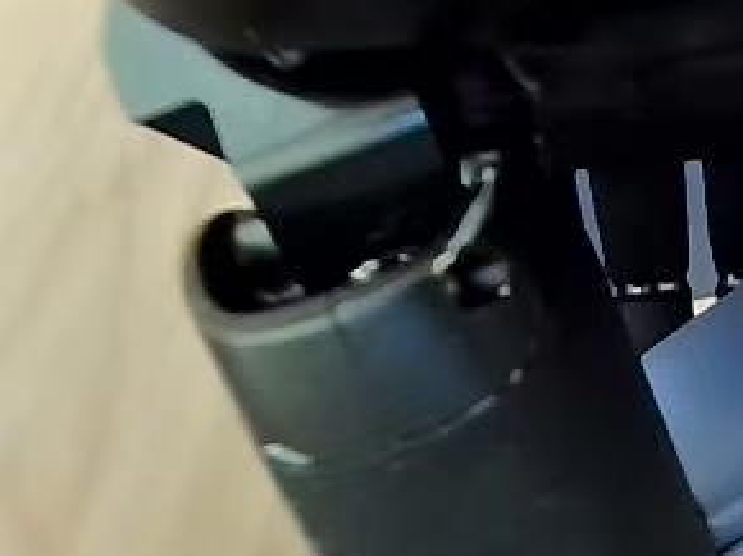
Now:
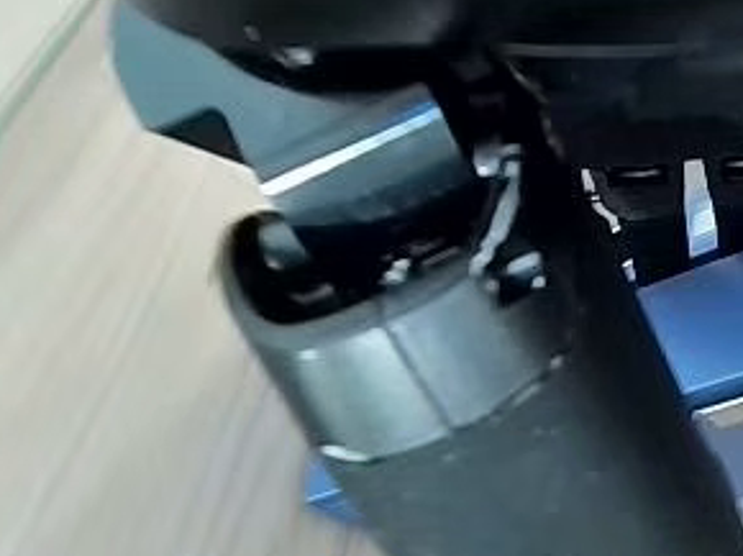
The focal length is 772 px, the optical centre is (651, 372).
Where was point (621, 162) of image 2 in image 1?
on the gripper
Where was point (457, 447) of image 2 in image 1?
moved
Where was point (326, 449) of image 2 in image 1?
on the gripper
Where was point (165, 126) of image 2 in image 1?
on the gripper
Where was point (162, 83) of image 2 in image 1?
on the gripper
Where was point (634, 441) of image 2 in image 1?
on the gripper
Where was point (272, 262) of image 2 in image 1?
on the gripper
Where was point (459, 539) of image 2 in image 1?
on the gripper
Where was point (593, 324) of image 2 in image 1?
on the gripper
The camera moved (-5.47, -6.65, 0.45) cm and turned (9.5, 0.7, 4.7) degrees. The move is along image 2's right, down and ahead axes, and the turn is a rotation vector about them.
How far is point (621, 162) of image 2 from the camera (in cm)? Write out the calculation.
Same point in image 1: it moves with the camera, so can't triangulate
Depth ~ 7.6 cm
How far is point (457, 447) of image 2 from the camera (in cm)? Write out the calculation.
Same point in image 1: it moved, so can't triangulate
Depth ~ 6.0 cm
